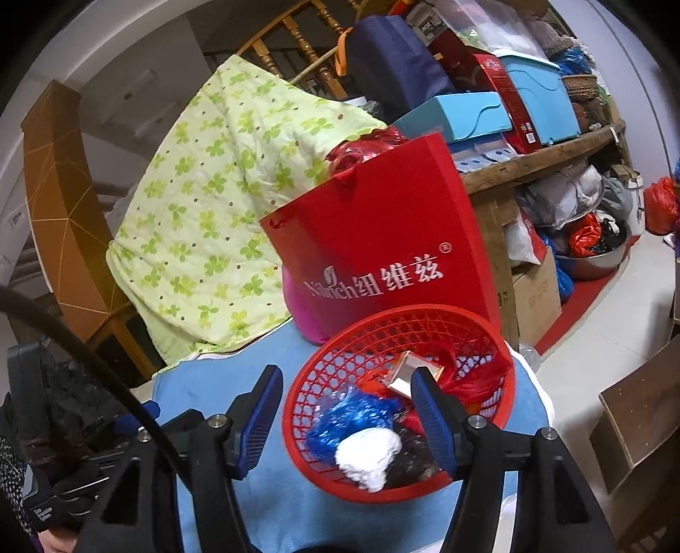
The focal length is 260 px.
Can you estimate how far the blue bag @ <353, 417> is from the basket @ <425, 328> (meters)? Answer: 0.155 m
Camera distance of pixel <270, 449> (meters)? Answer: 0.388 m
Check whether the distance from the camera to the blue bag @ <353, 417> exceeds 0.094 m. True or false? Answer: True
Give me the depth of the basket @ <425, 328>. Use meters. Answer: 0.324 m
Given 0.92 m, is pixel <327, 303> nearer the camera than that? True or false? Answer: True
